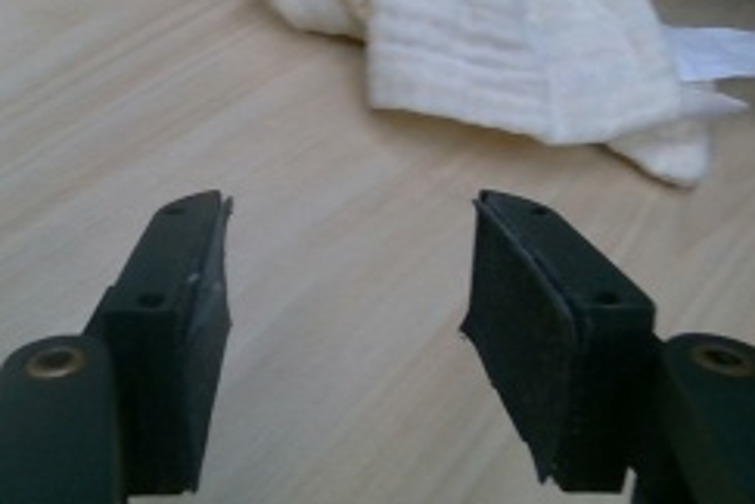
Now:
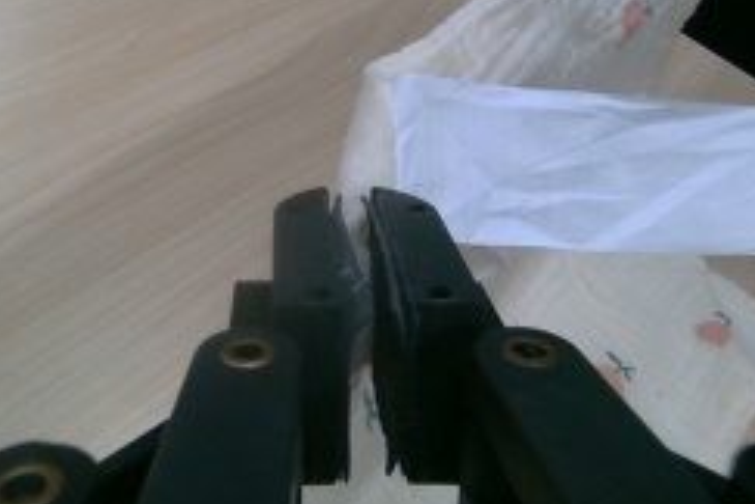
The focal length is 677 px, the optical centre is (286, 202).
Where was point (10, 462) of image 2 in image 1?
on the gripper
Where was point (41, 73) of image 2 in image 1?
out of view
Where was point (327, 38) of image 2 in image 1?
out of view
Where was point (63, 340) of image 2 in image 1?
out of view
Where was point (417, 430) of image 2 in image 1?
on the gripper
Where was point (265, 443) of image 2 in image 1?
on the gripper
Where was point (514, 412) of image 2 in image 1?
on the gripper
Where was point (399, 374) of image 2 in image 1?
on the gripper
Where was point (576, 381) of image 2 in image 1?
on the gripper
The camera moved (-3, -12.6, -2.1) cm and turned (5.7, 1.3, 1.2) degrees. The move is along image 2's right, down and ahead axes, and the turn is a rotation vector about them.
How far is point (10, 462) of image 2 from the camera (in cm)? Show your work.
Same point in image 1: it moves with the camera, so can't triangulate
Depth by eye ≈ 5.8 cm
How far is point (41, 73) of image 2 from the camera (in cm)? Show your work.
Same point in image 1: out of view, so can't triangulate
Depth by eye ≈ 32.4 cm
